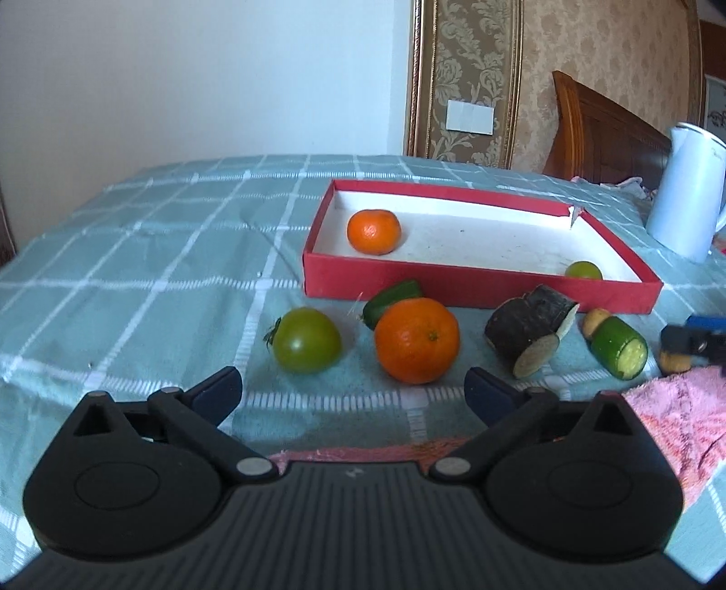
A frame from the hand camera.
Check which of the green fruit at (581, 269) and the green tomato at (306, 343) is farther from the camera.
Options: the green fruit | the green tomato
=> the green fruit
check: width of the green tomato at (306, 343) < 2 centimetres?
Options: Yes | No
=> No
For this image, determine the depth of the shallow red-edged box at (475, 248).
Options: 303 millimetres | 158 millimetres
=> 303 millimetres
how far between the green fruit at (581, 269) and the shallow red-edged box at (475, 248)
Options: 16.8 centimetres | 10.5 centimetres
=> 10.5 centimetres
